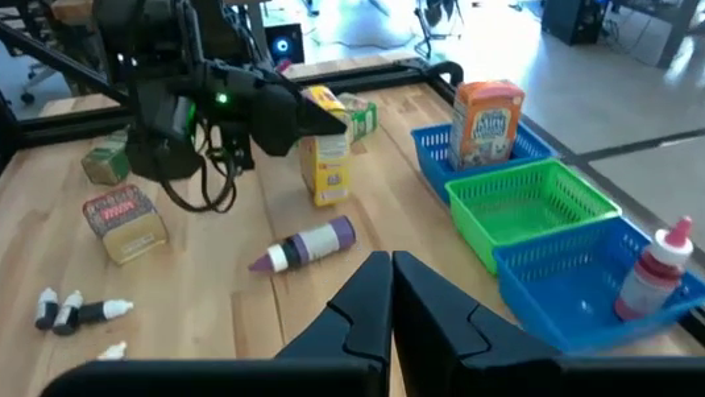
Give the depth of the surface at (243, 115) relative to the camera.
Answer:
17.1 inches or so.
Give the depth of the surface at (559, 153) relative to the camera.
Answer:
83.3 inches or so.
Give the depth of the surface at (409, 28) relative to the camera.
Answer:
133.3 inches or so.
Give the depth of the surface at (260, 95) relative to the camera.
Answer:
16.2 inches or so.
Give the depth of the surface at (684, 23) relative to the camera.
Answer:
108.8 inches or so.
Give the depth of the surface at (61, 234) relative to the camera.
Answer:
20.9 inches or so.
